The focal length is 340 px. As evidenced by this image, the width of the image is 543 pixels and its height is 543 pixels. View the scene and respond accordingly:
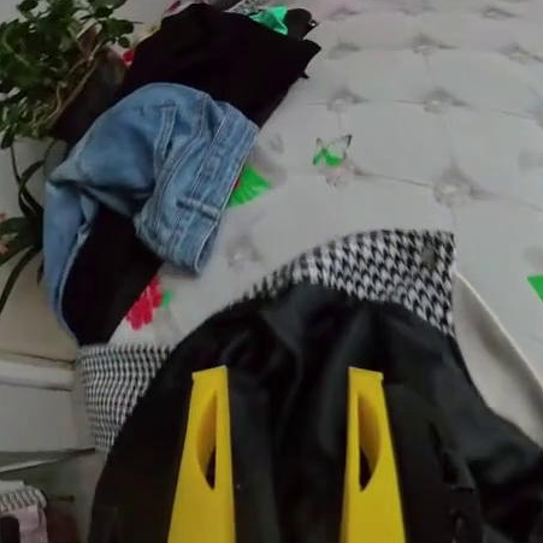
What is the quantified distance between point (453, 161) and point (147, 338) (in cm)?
37.6

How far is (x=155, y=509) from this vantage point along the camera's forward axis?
0.059m

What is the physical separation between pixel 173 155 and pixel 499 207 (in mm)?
316

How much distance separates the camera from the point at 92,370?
0.397m

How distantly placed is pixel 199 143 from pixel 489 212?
29.4 centimetres

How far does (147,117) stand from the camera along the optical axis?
383 mm

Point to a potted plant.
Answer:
(41, 46)

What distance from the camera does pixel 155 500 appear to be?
0.062 metres

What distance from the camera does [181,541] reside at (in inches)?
2.05

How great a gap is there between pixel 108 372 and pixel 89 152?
0.906 feet

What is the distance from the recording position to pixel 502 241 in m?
0.237

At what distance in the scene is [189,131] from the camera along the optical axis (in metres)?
0.380

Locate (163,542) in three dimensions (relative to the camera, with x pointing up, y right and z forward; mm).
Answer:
(-53, -23, 52)

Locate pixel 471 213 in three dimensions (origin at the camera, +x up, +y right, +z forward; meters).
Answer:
(0.056, 0.161, 0.259)

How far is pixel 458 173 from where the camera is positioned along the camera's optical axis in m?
0.278
